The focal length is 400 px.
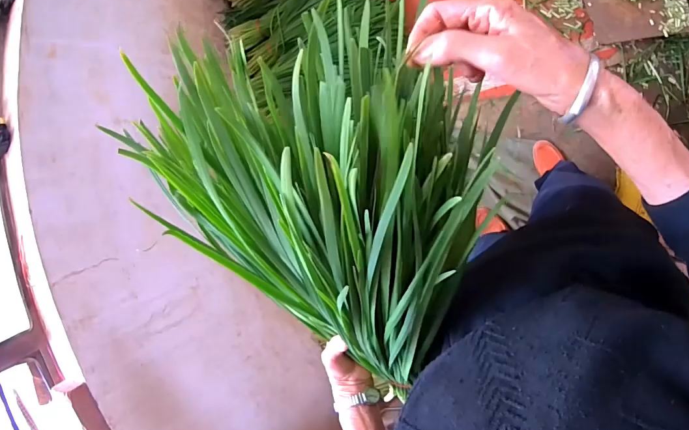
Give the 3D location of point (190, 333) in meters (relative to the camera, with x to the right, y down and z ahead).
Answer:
(-0.381, 0.275, 0.886)

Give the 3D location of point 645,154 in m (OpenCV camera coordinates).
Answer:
(0.197, -0.043, 0.208)

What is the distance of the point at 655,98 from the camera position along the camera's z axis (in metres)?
0.933

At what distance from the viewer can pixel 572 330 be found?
0.692 ft

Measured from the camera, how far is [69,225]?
680mm

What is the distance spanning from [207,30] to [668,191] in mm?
1350

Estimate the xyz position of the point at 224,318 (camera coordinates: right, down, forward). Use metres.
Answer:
(-0.326, 0.265, 1.000)

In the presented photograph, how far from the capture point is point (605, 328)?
0.195 meters

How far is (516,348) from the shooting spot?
242mm

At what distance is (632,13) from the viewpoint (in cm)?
79.6

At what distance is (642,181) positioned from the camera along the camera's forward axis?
9.13 inches

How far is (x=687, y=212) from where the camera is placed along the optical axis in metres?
0.208

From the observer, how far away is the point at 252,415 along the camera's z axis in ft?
3.111
